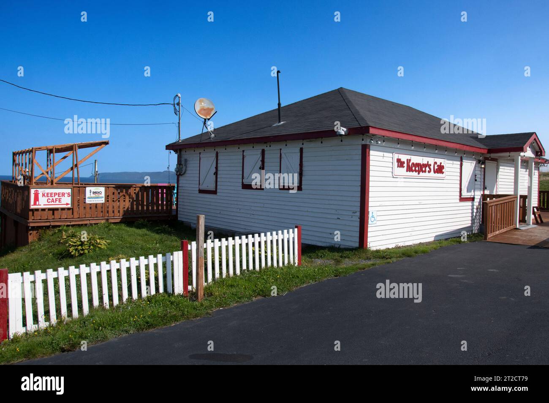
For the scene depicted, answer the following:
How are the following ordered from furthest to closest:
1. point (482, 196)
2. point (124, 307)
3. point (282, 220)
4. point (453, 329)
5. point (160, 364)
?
point (482, 196)
point (282, 220)
point (124, 307)
point (453, 329)
point (160, 364)

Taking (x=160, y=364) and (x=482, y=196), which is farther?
(x=482, y=196)

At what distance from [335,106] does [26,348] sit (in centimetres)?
1140

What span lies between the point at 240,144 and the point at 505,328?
10.6 meters

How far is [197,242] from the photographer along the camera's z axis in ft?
23.3

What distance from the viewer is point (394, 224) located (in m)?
11.6

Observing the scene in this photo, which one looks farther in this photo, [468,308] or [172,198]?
[172,198]

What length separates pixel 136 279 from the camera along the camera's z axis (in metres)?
6.93

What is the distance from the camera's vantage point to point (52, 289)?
577 cm

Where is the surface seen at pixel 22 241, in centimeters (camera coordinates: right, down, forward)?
(-956, 152, 1521)

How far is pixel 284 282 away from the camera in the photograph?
7.76 m

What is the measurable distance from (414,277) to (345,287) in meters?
1.70

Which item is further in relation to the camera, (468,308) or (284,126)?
(284,126)

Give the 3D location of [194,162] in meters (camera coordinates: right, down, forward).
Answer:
(-3.44, -1.66, 17.16)

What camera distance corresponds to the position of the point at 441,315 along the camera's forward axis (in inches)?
233

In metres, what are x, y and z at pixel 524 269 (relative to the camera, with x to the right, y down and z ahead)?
(5.47, 1.50, 8.77)

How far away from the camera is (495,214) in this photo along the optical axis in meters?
13.4

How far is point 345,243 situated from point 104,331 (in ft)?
23.1

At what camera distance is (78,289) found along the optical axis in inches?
346

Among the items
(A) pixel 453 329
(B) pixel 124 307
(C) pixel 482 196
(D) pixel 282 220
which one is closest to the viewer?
(A) pixel 453 329

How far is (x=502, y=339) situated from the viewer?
4941 mm

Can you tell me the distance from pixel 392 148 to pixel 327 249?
3363 mm

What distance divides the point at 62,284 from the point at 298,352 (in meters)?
3.51
